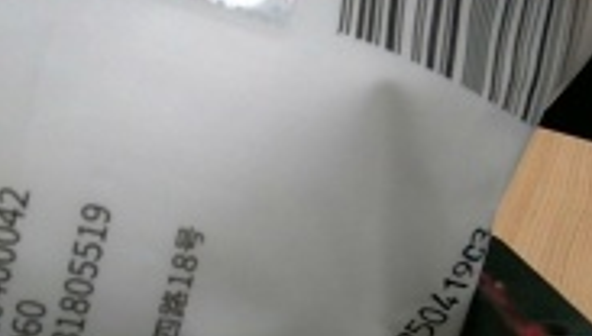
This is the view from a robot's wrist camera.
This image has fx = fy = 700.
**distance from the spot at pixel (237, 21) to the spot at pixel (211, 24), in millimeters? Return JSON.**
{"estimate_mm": 3}

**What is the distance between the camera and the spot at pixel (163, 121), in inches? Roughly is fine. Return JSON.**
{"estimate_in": 3}

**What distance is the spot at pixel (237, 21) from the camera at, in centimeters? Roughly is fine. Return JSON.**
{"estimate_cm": 8}

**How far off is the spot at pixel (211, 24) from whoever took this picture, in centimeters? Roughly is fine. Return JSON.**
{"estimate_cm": 7}

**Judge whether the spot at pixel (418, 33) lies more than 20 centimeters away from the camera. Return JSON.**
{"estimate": false}

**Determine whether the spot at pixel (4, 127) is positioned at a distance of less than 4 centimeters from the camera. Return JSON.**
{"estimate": false}

